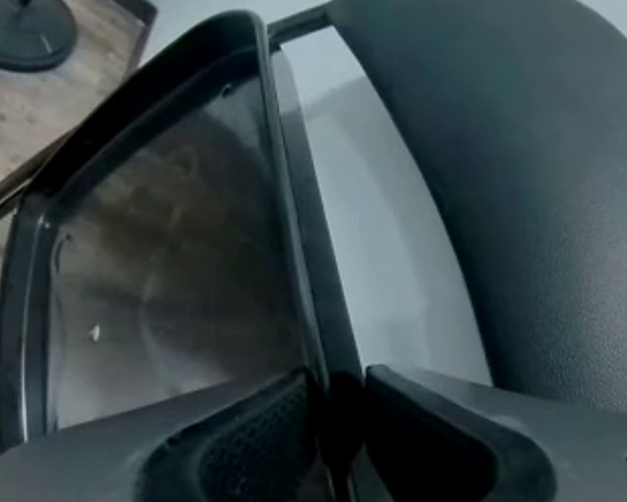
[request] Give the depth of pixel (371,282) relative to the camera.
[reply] 26.1cm
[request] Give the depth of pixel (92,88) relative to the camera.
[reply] 76.7cm
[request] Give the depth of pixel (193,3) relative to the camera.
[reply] 75.9cm
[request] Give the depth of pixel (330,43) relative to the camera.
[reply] 35.8cm
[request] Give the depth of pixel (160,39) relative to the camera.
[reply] 81.4cm
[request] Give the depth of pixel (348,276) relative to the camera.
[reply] 27.5cm
